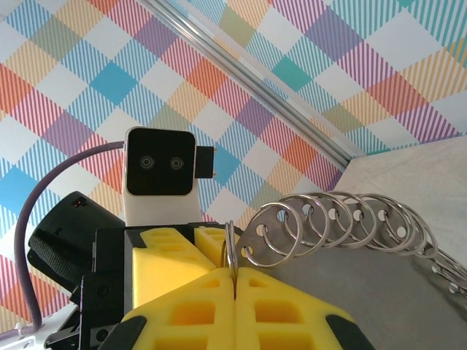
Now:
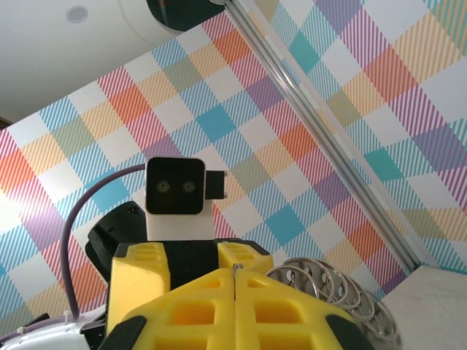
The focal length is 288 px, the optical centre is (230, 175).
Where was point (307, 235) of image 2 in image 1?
[244, 167]
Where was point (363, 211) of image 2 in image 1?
[290, 127]
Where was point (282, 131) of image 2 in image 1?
[187, 72]
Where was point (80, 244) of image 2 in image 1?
[9, 258]
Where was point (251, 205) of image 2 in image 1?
hidden
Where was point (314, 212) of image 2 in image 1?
[245, 143]
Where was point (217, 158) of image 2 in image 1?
[128, 120]
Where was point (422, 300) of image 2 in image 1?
[357, 187]
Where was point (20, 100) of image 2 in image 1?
out of view
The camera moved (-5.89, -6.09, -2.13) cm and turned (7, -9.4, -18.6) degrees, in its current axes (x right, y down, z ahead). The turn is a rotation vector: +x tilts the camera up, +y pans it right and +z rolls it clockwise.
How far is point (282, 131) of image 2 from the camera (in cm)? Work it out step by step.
In image 1: (187, 72)
Lens distortion: small
With the camera's turn undone = (187, 72) rotated by (-7, 9.4, 18.6) degrees = (263, 109)
Disparity in y = 109 − 131 = -22 px
Pixels from centre = 109 − 175 = -66 px
Depth = (focal length × move down − pixels from centre × move ahead) ÷ disparity = (288 × (-6.09) − (-66) × (-2.13)) ÷ (-22) = (-1753.92 − 140.58) ÷ (-22) = -1894.5 ÷ (-22) = 86.1 cm
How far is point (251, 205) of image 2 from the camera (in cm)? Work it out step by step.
In image 1: hidden, so can't triangulate
Depth ≈ 80.2 cm
